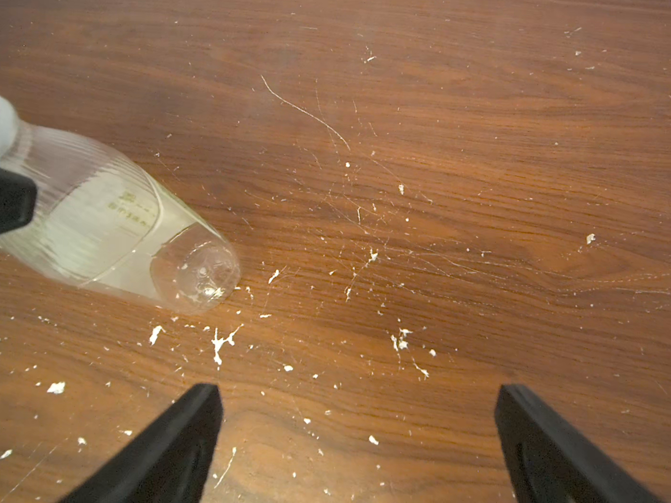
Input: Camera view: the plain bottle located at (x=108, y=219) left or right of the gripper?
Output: left
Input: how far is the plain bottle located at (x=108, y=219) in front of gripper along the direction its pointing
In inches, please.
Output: about 2.8 inches
